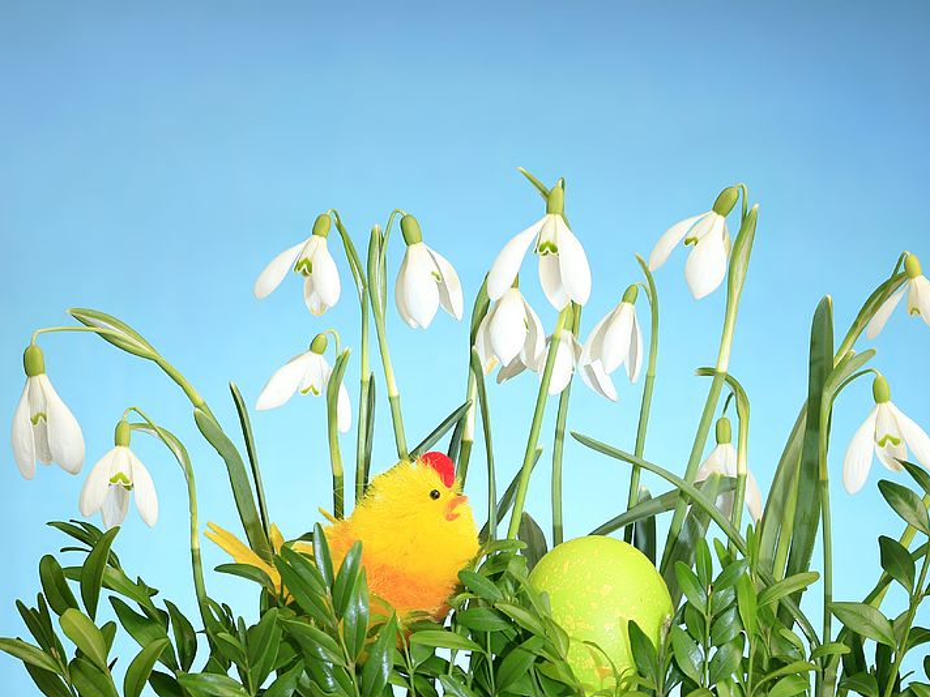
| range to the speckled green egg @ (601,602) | 0.459 meters |
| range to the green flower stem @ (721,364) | 0.499 meters |
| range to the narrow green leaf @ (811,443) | 0.484 meters |
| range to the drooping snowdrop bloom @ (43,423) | 0.473 meters |
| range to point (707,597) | 0.443 meters |
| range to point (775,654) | 0.458 meters |
